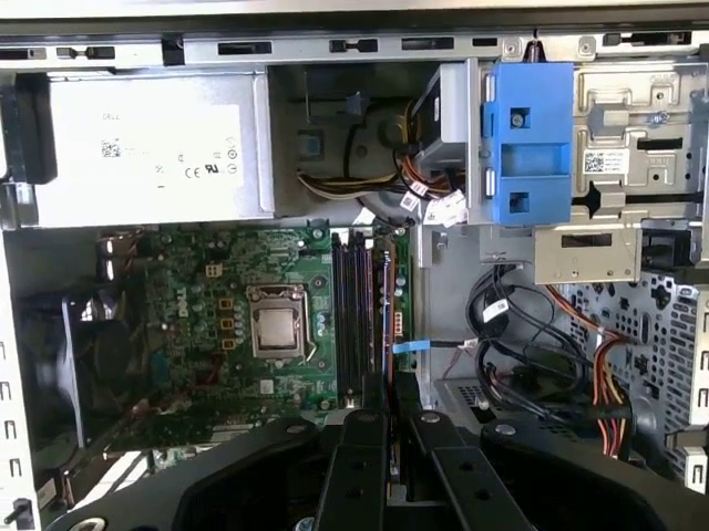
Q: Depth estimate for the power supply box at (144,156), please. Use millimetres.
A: 234 mm
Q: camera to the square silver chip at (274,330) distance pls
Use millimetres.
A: 389 mm
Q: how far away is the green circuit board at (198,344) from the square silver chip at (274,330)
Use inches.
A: 2.8 in
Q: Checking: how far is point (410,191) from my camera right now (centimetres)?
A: 35.2 cm
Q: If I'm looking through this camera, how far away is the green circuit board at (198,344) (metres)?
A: 0.395 m
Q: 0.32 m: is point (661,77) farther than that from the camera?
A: no
